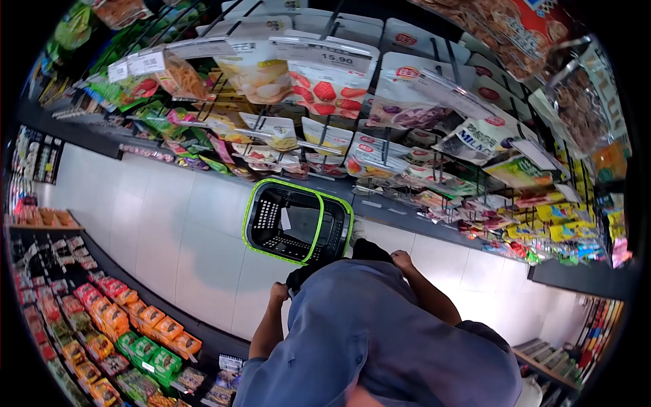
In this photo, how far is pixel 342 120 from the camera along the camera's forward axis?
1.938ft

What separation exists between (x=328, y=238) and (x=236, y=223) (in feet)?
2.490

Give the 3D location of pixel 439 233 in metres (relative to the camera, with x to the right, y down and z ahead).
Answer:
(0.839, 0.214, 1.320)

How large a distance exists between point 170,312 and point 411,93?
203.4 centimetres

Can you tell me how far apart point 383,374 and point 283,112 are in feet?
2.314

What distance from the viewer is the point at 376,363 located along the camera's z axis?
0.590 feet

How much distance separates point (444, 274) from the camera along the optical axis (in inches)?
58.28

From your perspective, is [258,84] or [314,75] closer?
[314,75]

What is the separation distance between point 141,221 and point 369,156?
1983mm

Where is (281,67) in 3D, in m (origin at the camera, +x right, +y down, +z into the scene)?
(-0.078, -0.255, 0.325)

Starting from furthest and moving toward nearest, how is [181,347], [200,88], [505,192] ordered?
[181,347]
[505,192]
[200,88]

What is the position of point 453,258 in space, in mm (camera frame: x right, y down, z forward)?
(1088, 453, 1453)

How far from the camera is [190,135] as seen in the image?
2.730ft

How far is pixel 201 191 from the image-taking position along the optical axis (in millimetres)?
1486

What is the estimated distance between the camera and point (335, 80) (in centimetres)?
28.5

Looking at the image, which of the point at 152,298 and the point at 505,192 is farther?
the point at 152,298

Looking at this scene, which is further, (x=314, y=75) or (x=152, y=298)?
(x=152, y=298)

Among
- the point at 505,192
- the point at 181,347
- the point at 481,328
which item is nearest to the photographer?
the point at 481,328

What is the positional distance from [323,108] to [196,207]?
1514 millimetres

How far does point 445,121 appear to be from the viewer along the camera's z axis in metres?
0.378

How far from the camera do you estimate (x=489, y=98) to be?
9.81 inches

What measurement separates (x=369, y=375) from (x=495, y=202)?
2.317 ft

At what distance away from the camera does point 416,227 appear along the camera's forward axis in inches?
50.13
